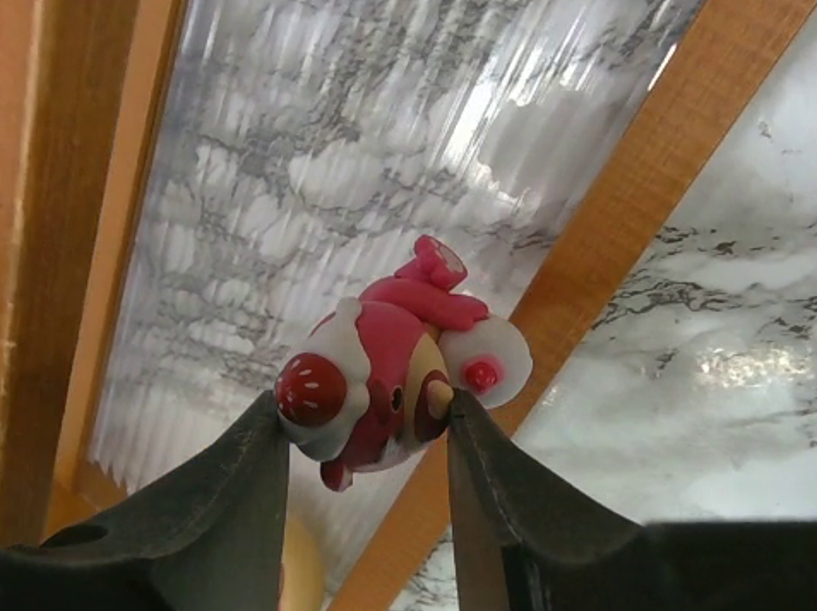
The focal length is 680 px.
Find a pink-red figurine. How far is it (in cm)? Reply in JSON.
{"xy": [365, 389], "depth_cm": 12.7}
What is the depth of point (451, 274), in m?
0.153
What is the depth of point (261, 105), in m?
0.239
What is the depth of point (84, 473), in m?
0.365
